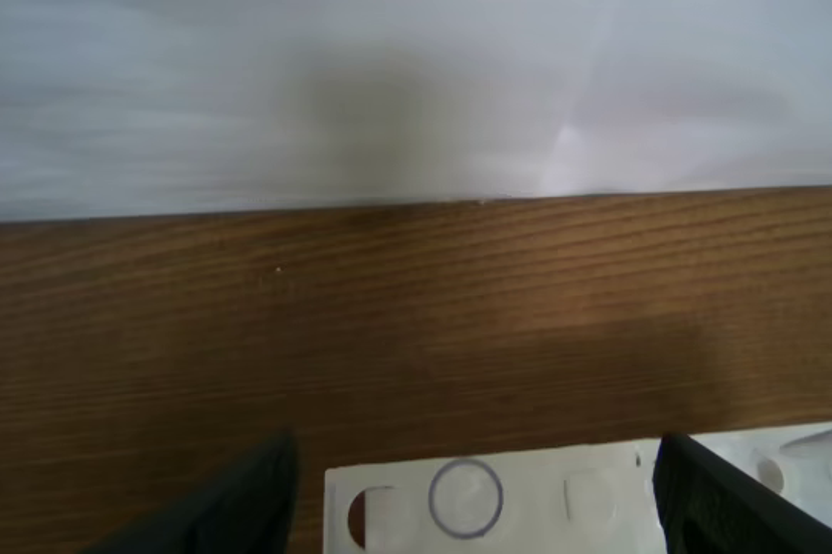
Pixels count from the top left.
up or down in the picture so the gripper points at the white rack near (x=584, y=496)
Reply in plain English.
Answer:
Head down to aim at the white rack near (x=584, y=496).
Give the horizontal offset in the image from the fingertips to the white rack near (x=584, y=496). Answer in mm. Reply in plain English.
Answer:
For the white rack near (x=584, y=496): 31 millimetres right.
How far forward is the white rack near (x=584, y=496), measured from the fingertips along where the gripper points in mm? Reply in plain English.
Answer:
33 millimetres forward.
